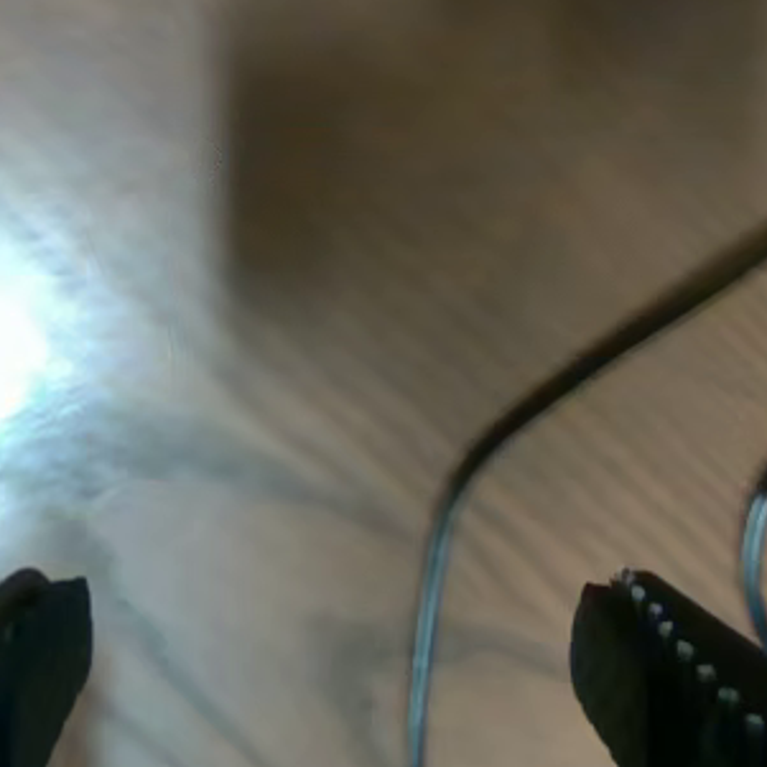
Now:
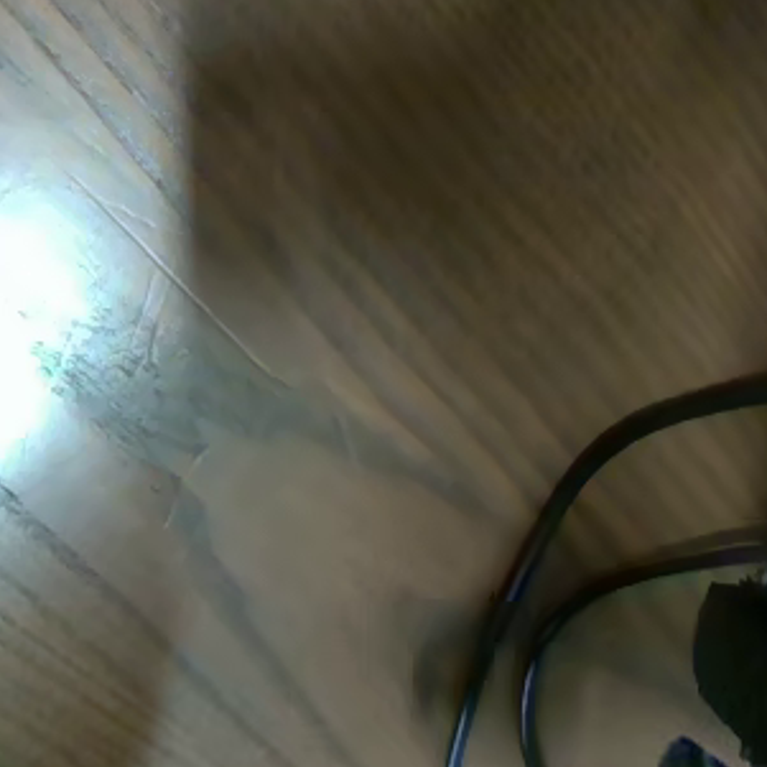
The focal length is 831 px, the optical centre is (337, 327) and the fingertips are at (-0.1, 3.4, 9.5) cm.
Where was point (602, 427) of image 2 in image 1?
[485, 423]
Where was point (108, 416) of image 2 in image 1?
[5, 468]
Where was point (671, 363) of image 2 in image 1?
[546, 351]
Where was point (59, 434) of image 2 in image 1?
out of view
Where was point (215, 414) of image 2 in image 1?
[112, 455]
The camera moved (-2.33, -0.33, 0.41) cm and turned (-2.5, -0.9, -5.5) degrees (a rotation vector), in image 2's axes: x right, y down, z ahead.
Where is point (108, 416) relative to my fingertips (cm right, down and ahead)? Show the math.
Match in image 1: (5, 468)
Lens distortion: small
With the camera's turn undone = (5, 468) rotated by (2.5, 0.9, 5.5) degrees = (12, 399)
Parallax in x = 12 - 108 = -96 px
Pixels from centre = 12 - 337 = -325 px
Depth = (focal length * move right - pixels from centre * move ahead) / parallax = (831 * (-2.33) - (-325) * 0.41) / (-96) = (-1936.23 - (-133.25)) / (-96) = -1802.98 / (-96) = 18.8 cm
Right of the camera = (x - centre x) * depth / focal length = (108 - 337) * 18.8 / 831 = -5.2 cm
Down from the camera = (y - centre y) * depth / focal length = (416 - 327) * 18.8 / 831 = 2.0 cm
Offset = (right, down, depth) - fingertips = (-5.2, 2.0, 18.8) - (-0.1, 3.4, 9.5) = (-5.1, -1.4, 9.3) cm
Would closing now pinch that exact spot? no
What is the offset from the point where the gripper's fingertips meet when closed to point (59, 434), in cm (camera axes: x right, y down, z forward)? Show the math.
Match in image 1: out of view, so can't triangulate
Estimated depth ~ 18.4 cm
Right of the camera = (x - centre x) * depth / focal length = (59 - 337) * 18.4 / 831 = -6.2 cm
Down from the camera = (y - centre y) * depth / focal length = (434 - 327) * 18.4 / 831 = 2.4 cm
Offset = (right, down, depth) - fingertips = (-6.2, 2.4, 18.4) - (-0.1, 3.4, 9.5) = (-6.1, -1.0, 8.9) cm
Would closing now pinch that exact spot? no
